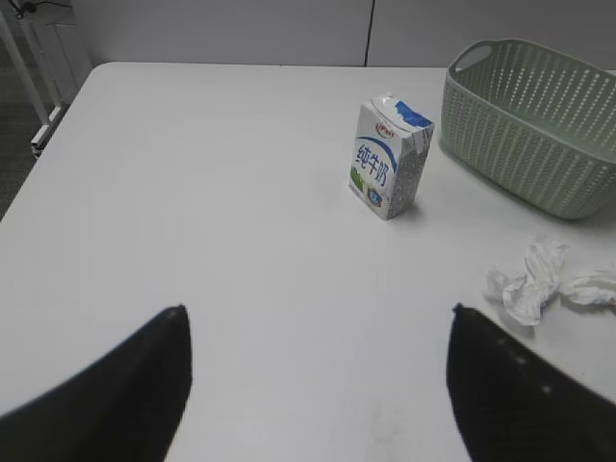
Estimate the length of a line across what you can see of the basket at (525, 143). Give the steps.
Actual span ≈ 17.1 cm
Opposite edges: (508, 190), (562, 54)
Apparent span = sqrt((562 - 508)^2 + (190 - 54)^2) = 146 px
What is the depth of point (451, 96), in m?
0.512
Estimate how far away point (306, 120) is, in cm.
60.8
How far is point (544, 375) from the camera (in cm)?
8.5
